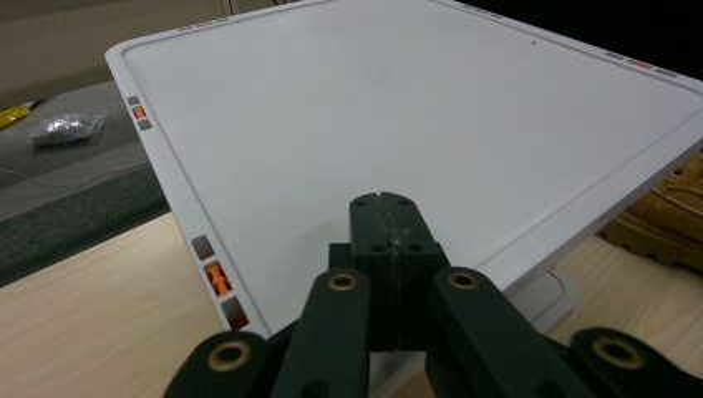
the spot at (75, 206) observed depth	49.8 inches.
the spot at (176, 120) depth value	6.6 inches.
farther target (the spot at (307, 244), the spot at (143, 317))	The spot at (143, 317).
